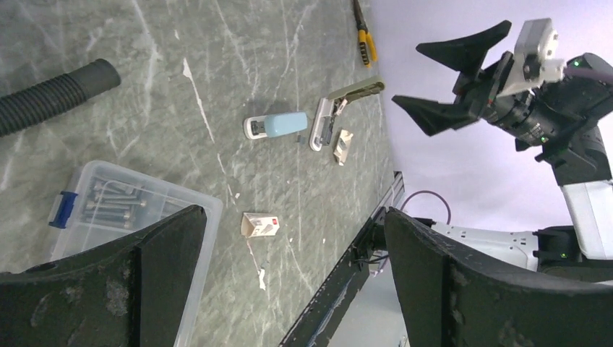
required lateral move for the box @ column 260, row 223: left
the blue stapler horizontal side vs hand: left
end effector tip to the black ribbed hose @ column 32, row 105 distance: 21.1 cm
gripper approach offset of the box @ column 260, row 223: 13.3 cm
